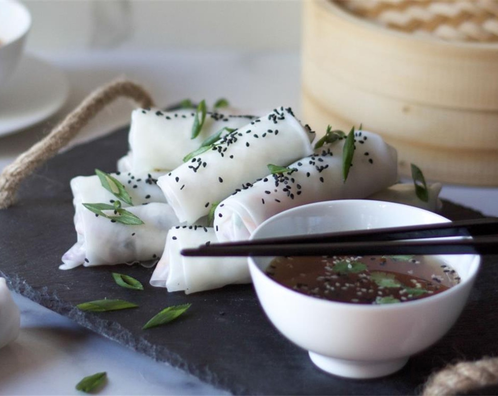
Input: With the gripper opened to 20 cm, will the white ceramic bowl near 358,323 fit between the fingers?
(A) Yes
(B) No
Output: A
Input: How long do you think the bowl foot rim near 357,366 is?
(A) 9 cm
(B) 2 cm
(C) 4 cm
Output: C
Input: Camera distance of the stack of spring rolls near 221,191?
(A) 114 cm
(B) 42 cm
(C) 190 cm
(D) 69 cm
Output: D
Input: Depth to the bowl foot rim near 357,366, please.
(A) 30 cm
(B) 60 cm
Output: B
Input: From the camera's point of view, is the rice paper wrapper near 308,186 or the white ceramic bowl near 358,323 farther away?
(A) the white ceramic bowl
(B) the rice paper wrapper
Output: B
